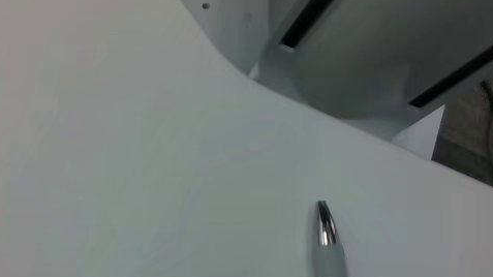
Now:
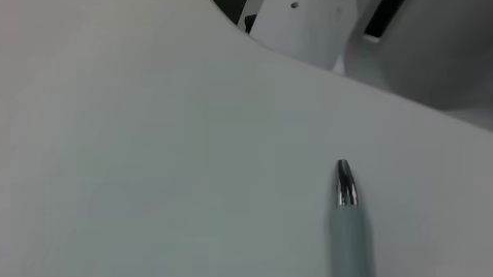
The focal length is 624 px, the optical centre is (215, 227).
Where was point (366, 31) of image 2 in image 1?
[282, 41]
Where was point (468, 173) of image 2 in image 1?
[431, 212]
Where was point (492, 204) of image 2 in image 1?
[451, 240]
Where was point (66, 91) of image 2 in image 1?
[67, 128]
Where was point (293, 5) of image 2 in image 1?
[204, 6]
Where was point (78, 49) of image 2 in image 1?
[76, 85]
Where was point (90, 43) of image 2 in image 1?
[89, 80]
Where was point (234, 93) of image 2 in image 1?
[228, 134]
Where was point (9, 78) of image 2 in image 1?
[7, 112]
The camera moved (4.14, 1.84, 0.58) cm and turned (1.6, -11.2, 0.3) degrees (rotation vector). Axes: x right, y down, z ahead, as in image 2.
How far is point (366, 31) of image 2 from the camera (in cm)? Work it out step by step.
In image 1: (282, 41)
Lens distortion: small
Without the rotation = (282, 41) rotated by (-1.6, 11.2, -0.3) degrees = (408, 52)
Parallax in x = 408 - 366 = 42 px
Pixels from centre = 408 - 215 = 193 px
Depth = (focal length * move right - pixels from centre * move ahead) / parallax = (624 * 4.14 - 193 * 0.58) / 42 = (2583.36 - 111.94) / 42 = 2471.42 / 42 = 58.8 cm
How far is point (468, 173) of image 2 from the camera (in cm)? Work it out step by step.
In image 1: (431, 212)
Lens distortion: small
Without the rotation = (431, 212) rotated by (-1.6, 11.2, -0.3) degrees = (579, 227)
Parallax in x = 579 - 468 = 111 px
Pixels from centre = 579 - 215 = 364 px
Depth = (focal length * move right - pixels from centre * move ahead) / parallax = (624 * 4.14 - 364 * 0.58) / 111 = (2583.36 - 211.12) / 111 = 2372.24 / 111 = 21.4 cm
